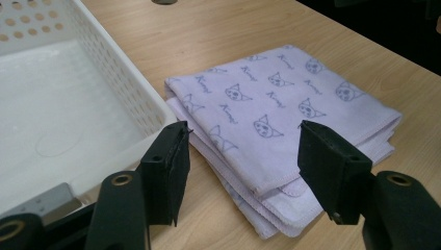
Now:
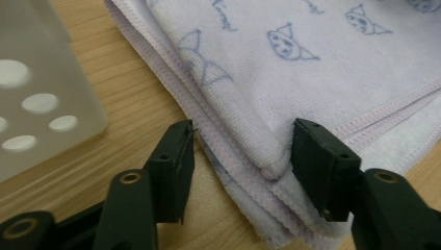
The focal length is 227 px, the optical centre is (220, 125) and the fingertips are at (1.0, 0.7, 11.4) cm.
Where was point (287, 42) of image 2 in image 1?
[265, 127]
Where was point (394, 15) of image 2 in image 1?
[328, 103]
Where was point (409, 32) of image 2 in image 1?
[336, 114]
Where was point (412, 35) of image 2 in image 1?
[338, 116]
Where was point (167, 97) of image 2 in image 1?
[206, 165]
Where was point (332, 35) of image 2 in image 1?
[290, 120]
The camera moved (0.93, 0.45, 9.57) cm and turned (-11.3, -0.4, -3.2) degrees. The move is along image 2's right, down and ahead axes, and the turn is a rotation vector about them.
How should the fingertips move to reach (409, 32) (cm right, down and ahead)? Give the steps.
In image 1: (336, 114)
Lens distortion: small
Corrected for the turn = (336, 114) rotated by (11.3, 0.4, 3.2) degrees = (343, 75)
Shift in x = 343 - 409 = -66 px
Pixels from centre = 343 - 220 = 123 px
Depth = (focal length × move right - pixels from centre × move ahead) / shift = (227 × 0.93 - 123 × 9.57) / (-66) = (211.11 - 1177.11) / (-66) = -966 / (-66) = 14.6 cm
Right of the camera ≈ 12.3 cm
Down from the camera ≈ -6.1 cm
Offset = (right, down, depth) - fingertips = (12.3, -6.1, 14.6) - (1.0, 0.7, 11.4) = (11.3, -6.8, 3.2) cm
Between the fingers? no
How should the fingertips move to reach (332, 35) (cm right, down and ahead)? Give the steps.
In image 1: (290, 120)
Lens distortion: small
Corrected for the turn = (290, 120) rotated by (11.3, 0.4, 3.2) degrees = (295, 78)
Shift in y = 78 - 35 = 43 px
Pixels from centre = 78 - 125 = -47 px
Depth = (focal length × move down - pixels from centre × move ahead) / shift = (227 × 0.45 - (-47) × 9.57) / 43 = (102.15 - (-449.79)) / 43 = 551.94 / 43 = 12.8 cm
Right of the camera = (x - centre x) × depth / focal length = (332 - 220) × 12.8 / 227 = 6.3 cm
Down from the camera = (y - centre y) × depth / focal length = (35 - 125) × 12.8 / 227 = -5.1 cm
Offset = (right, down, depth) - fingertips = (6.3, -5.1, 12.8) - (1.0, 0.7, 11.4) = (5.3, -5.8, 1.4) cm
Between the fingers? no
